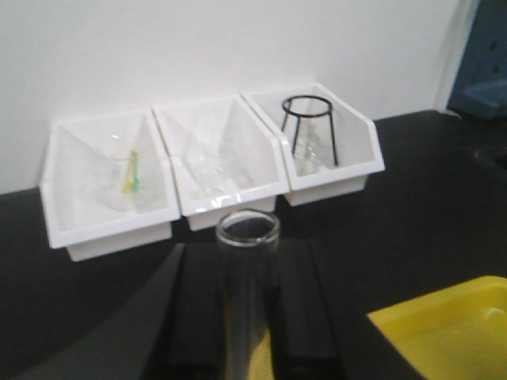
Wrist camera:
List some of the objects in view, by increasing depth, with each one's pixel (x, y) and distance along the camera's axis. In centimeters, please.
- yellow plastic bin: [459, 332]; 43.6 cm
- white plastic bin: [360, 153]; 63.7 cm
- white plastic bin: [107, 185]; 65.0 cm
- white plastic bin: [225, 160]; 72.2 cm

